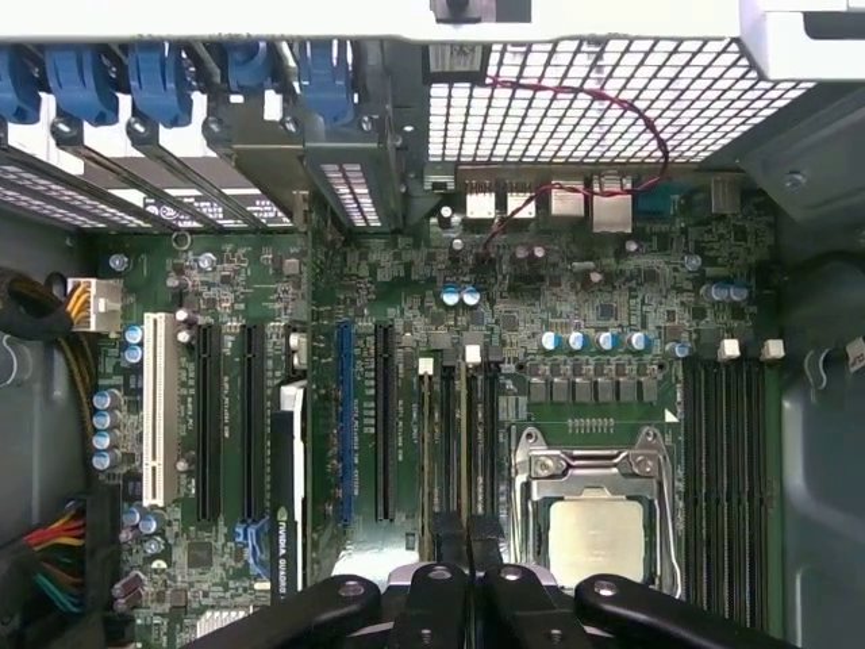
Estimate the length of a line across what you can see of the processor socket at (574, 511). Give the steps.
True size ≈ 7.5 cm
Endpoints: (510, 511), (671, 511)
Size in the image = 671 - 510 = 161 px
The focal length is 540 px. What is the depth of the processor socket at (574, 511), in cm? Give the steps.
Distance from the camera = focal length × true size / size in the image = 540 × 7.5 / 161 = 25.2 cm
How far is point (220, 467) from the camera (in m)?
0.248
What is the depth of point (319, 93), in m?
0.130
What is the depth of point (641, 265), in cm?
25.3
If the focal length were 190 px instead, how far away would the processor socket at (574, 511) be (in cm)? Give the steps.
Distance from the camera = focal length × true size / size in the image = 190 × 7.5 / 161 = 8.9 cm
